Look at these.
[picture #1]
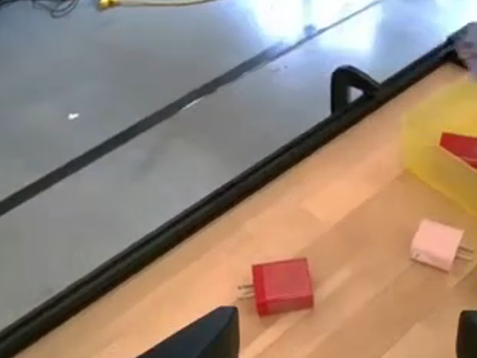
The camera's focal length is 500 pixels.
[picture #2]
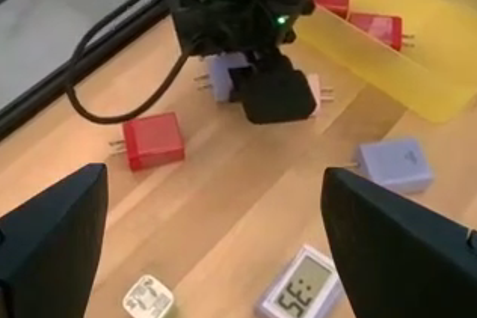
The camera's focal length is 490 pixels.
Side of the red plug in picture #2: left.
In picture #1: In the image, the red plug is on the right.
